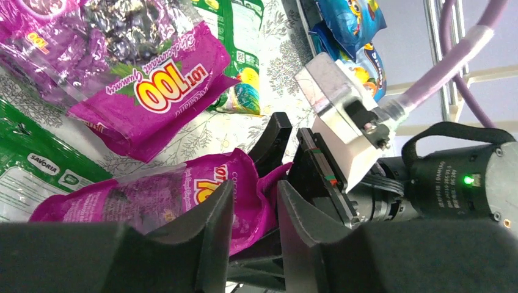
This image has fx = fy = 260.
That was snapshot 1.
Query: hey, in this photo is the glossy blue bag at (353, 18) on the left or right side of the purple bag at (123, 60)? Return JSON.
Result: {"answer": "right"}
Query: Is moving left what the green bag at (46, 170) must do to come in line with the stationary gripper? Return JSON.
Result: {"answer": false}
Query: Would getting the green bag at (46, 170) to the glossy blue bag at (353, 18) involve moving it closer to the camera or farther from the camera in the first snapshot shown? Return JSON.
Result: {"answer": "farther"}
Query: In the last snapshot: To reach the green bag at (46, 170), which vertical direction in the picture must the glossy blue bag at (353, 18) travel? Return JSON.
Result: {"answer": "down"}
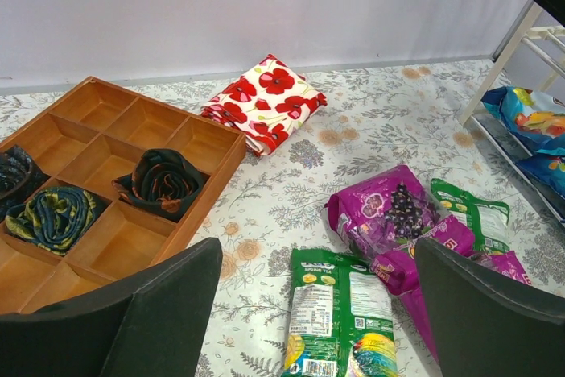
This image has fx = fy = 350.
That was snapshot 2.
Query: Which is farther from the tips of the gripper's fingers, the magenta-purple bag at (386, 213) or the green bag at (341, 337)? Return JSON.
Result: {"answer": "magenta-purple bag"}
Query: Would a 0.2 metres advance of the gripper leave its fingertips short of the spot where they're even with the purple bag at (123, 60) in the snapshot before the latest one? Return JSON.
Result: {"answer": false}
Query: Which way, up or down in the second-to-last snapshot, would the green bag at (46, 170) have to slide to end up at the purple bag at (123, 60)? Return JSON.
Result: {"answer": "up"}
